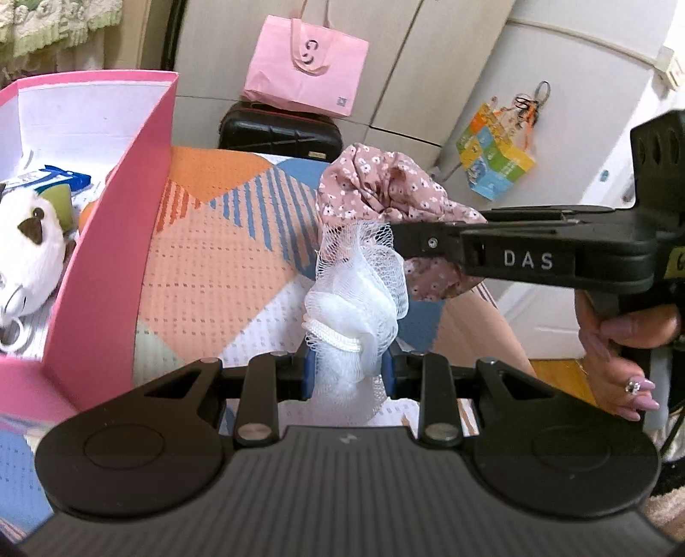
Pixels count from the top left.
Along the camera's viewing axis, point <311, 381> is 110 millimetres out.
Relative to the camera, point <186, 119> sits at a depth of 872 millimetres.
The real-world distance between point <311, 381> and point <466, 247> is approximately 75 millimetres.
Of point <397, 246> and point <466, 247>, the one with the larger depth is point <397, 246>.
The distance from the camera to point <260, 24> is 716 millimetres.
